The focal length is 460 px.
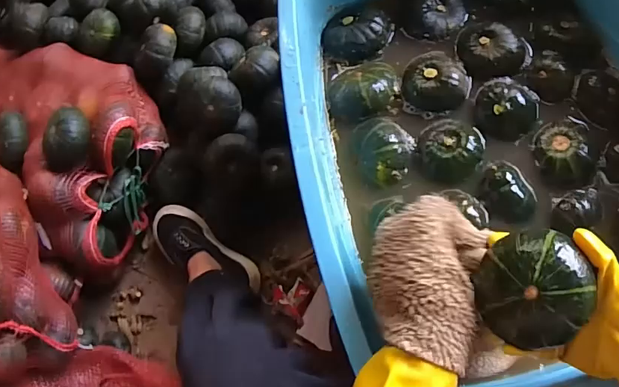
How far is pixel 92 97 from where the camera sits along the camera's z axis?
2.419 feet

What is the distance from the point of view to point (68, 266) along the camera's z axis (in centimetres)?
70.4

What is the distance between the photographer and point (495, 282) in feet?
1.021

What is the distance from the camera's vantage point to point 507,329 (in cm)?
31.0

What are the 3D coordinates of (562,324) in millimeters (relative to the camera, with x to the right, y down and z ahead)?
(177, 95, 283)

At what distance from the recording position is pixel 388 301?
1.099 feet

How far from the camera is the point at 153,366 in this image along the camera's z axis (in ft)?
2.415

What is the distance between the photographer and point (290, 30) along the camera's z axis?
1.649 ft

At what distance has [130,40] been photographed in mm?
790

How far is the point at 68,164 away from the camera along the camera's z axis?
651mm
